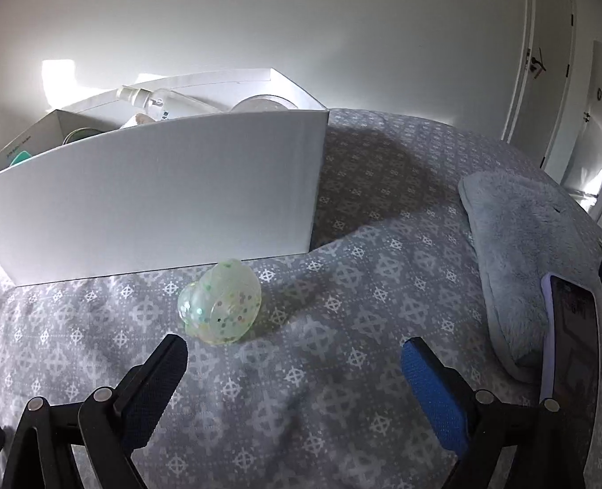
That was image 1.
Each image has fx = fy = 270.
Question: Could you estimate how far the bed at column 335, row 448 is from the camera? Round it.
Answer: Around 11 cm

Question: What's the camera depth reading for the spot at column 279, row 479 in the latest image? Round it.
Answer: Around 10 cm

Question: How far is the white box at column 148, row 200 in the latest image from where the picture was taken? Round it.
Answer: Around 15 cm

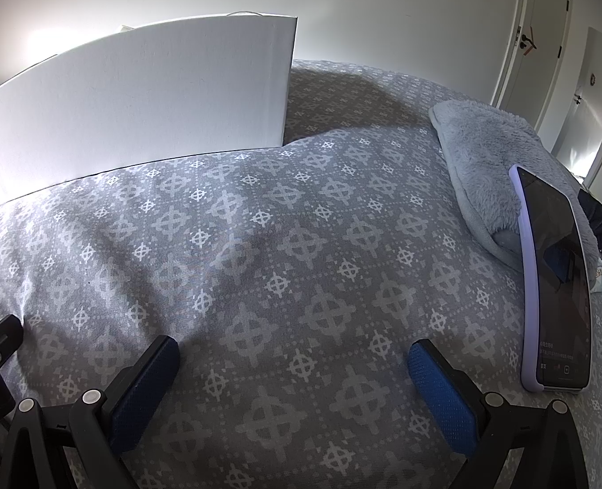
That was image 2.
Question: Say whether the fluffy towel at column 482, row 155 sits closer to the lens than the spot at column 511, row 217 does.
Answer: No

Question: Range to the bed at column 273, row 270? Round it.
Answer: Around 15 cm

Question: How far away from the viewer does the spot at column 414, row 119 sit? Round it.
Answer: Around 34 cm

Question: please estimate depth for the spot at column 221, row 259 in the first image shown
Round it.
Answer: Around 20 cm

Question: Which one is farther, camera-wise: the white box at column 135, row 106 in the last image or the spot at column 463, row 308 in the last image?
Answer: The white box at column 135, row 106 in the last image

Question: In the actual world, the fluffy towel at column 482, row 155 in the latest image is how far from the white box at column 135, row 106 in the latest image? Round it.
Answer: Around 29 cm

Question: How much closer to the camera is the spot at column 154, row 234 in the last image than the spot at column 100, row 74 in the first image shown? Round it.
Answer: 55 cm

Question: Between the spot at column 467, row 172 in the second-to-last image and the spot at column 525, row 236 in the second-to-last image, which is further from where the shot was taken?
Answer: The spot at column 467, row 172 in the second-to-last image

